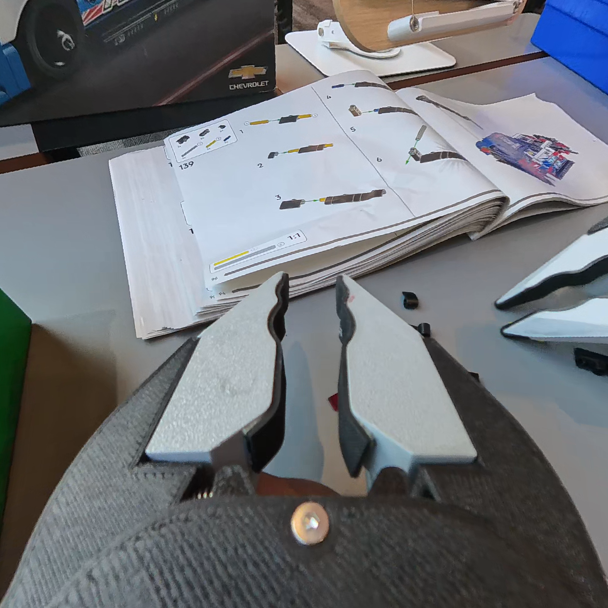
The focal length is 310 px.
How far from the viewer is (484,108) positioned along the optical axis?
381mm

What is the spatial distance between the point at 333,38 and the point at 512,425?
539 mm

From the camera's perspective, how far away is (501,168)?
0.856 feet

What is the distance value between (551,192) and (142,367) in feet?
1.084

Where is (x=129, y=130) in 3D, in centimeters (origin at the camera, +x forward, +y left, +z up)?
(31.1, 17.0, 17.0)

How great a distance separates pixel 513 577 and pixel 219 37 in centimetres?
42.2

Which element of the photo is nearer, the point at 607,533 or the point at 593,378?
the point at 607,533

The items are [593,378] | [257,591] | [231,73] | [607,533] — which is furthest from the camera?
[231,73]

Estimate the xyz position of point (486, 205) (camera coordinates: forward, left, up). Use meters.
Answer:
(0.217, -0.130, 0.070)

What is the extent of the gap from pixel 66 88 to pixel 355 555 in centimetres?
41.1

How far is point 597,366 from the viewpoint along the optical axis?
0.625ft

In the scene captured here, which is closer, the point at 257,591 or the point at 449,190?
the point at 257,591

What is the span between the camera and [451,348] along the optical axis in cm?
19.9

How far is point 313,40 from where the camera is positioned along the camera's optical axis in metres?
0.465

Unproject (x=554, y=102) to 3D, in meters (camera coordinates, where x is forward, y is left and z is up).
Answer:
(0.416, -0.343, 0.276)

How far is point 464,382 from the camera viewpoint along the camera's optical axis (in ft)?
0.257

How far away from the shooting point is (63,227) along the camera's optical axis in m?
0.235

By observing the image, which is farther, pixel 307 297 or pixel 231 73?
pixel 231 73

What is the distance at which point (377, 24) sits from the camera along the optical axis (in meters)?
0.315

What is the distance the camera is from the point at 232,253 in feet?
0.687

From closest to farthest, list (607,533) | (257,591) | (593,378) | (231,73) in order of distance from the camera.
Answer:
(257,591) < (607,533) < (593,378) < (231,73)

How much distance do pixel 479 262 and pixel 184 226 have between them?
23.0cm

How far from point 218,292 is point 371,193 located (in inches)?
5.12
